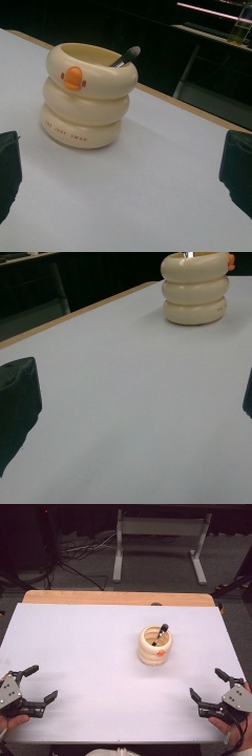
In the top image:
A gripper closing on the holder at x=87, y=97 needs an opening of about 9.5 centimeters.
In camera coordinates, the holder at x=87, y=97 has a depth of 22.8 centimeters.
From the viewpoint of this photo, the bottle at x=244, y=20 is 114.2 centimeters away.
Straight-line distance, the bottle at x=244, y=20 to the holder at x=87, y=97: 128.1 centimeters.
